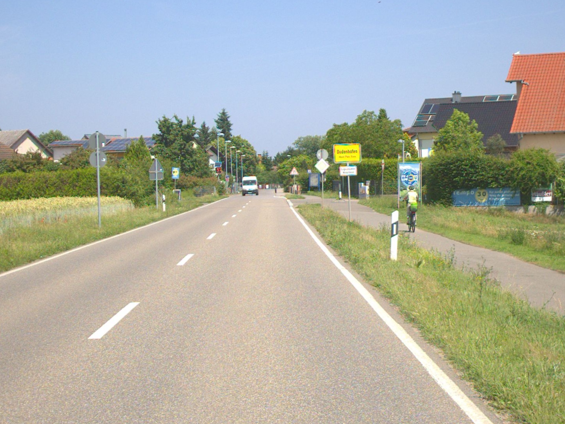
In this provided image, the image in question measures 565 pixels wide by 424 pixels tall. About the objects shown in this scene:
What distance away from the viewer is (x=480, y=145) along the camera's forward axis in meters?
76.9

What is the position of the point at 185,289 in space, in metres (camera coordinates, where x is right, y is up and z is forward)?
(-1.36, -1.08, 18.80)

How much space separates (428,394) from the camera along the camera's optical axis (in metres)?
9.56

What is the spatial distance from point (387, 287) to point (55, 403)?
1043 centimetres

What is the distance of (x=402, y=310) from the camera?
51.6 ft

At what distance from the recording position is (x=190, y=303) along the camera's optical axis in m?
16.7

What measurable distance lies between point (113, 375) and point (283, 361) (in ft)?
5.13

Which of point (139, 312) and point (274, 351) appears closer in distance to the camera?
point (274, 351)

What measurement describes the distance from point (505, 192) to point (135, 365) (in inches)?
2581

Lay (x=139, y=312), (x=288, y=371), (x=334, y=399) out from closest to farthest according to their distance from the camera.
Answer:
(x=334, y=399), (x=288, y=371), (x=139, y=312)

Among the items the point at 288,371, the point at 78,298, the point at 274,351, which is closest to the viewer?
the point at 288,371

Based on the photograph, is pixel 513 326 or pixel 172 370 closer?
pixel 172 370

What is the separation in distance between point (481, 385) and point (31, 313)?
7375mm

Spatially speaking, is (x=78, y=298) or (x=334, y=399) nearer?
(x=334, y=399)

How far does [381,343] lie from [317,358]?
1191mm

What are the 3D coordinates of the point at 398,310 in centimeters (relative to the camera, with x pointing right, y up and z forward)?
(137, -115, 1592)

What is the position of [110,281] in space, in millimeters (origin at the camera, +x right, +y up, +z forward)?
(-2695, -1074, 21028)

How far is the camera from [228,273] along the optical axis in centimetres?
2243

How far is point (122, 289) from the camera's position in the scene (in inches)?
754

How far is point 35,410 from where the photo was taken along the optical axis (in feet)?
29.6

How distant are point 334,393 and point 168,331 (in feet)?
14.6

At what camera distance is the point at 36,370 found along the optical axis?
10.9 meters

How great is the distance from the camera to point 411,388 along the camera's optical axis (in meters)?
9.88
